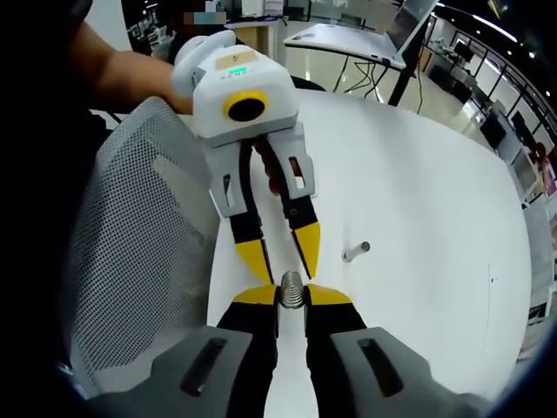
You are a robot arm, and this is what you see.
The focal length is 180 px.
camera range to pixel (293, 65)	1.94 m
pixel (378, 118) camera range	0.36 m
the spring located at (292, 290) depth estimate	0.11 m
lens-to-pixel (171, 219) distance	0.22 m
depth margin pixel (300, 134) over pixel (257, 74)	0.06 m
